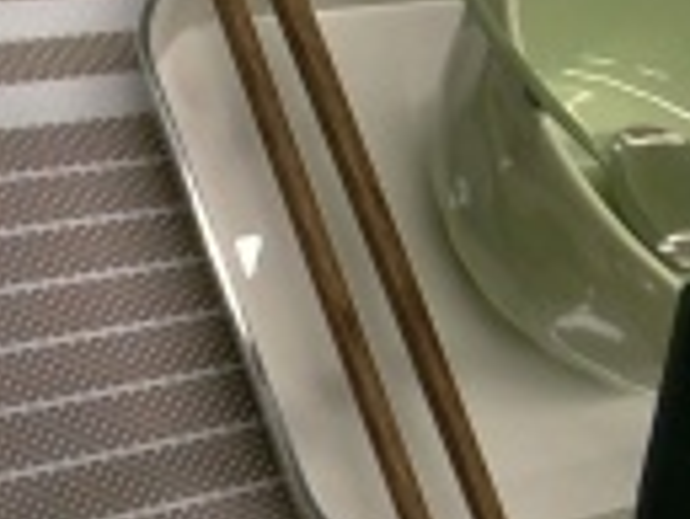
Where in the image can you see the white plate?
(291, 259)

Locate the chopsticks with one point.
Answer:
(393, 286)

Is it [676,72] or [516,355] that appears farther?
[676,72]

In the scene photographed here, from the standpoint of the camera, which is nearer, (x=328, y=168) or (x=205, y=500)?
(x=205, y=500)

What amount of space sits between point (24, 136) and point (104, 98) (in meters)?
0.022

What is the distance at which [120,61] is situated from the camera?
266 millimetres

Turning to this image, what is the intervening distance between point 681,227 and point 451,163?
6.8 centimetres

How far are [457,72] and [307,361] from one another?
0.216ft

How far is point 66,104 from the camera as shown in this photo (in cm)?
25.4

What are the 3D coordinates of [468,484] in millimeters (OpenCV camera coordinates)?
(22, 43, 232)

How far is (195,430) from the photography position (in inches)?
9.20

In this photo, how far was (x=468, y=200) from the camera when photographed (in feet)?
0.822

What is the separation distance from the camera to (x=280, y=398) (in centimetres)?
24.3

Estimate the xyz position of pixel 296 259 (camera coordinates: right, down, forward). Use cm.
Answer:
(-1.1, 0.0, 26.0)

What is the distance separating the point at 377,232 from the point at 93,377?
2.56 inches

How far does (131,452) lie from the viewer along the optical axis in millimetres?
225

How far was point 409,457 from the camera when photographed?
0.251 m

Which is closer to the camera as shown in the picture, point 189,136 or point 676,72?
point 189,136

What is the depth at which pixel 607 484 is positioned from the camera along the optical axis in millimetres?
272

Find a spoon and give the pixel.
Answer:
[569,131]
